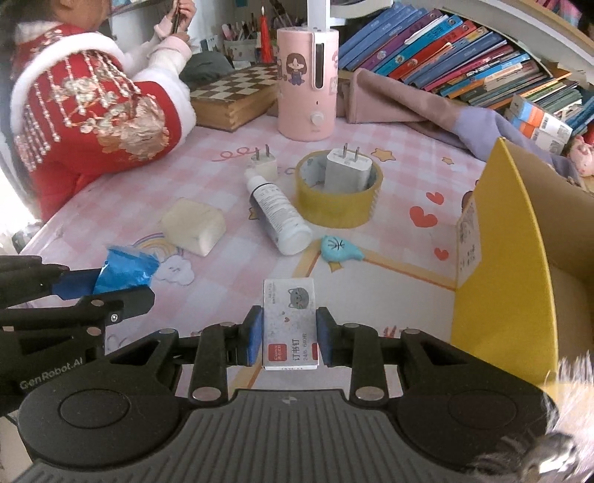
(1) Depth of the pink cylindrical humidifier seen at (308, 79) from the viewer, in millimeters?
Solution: Somewhere near 307 mm.
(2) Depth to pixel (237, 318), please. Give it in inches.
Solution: That's 8.4 in.
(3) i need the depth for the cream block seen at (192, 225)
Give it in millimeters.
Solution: I'd say 241 mm.
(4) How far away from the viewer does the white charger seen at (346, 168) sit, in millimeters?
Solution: 259 mm from the camera.
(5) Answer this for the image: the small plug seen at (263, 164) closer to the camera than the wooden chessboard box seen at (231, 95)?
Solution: yes
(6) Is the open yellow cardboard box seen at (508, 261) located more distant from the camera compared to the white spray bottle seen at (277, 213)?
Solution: no
